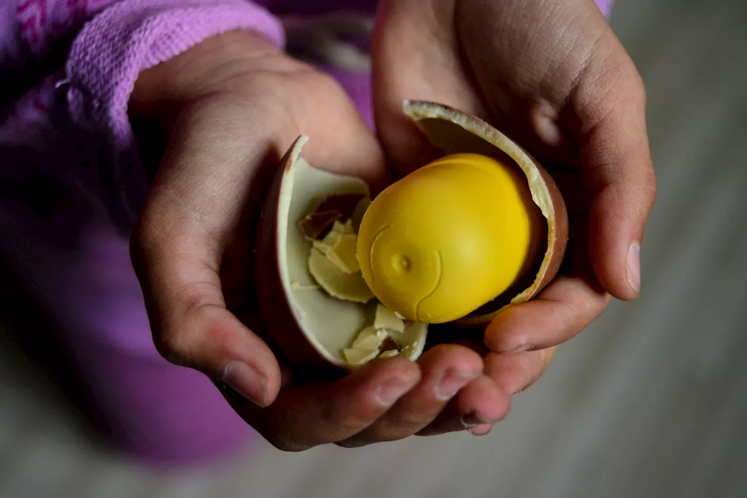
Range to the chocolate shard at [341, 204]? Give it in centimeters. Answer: 24.9 centimeters.
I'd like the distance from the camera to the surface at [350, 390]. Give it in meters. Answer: 0.206 meters.
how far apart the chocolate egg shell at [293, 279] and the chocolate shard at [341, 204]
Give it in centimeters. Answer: 2.5 centimeters.
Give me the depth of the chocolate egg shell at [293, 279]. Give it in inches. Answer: 9.3 inches.
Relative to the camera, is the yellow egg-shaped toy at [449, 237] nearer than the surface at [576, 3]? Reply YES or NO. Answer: YES.
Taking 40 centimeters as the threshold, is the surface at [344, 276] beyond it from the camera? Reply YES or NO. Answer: NO.
